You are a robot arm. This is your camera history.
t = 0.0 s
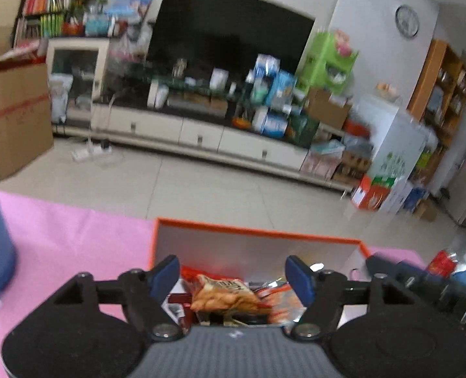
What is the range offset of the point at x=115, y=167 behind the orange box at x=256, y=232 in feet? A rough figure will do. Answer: about 3 ft
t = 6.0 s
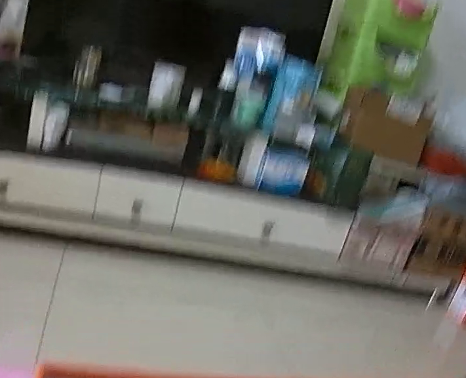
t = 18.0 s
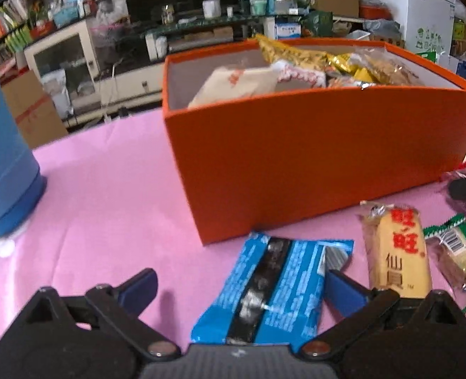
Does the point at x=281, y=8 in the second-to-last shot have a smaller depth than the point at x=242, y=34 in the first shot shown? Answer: no
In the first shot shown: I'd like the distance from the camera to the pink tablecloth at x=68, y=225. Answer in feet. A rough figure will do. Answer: about 1 ft
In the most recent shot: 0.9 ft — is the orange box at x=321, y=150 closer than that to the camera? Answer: yes
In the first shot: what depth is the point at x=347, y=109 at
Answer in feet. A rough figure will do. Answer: about 5 ft
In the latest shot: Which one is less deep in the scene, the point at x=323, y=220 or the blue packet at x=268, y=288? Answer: the blue packet at x=268, y=288
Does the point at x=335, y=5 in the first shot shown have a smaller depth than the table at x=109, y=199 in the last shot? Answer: no
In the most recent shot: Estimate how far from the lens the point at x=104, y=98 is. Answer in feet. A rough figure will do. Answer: about 4 ft
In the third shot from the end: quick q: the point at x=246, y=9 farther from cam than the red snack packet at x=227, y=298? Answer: yes
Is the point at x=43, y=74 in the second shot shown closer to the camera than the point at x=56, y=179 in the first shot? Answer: no
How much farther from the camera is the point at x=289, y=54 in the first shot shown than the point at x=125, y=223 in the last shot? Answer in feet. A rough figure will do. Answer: 4 ft
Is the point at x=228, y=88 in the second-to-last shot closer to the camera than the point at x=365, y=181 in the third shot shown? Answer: no
